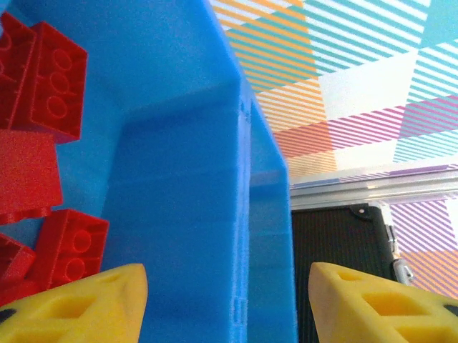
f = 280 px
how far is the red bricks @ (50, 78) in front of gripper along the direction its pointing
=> 78mm
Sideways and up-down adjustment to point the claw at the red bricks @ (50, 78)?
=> 88mm left, 53mm up
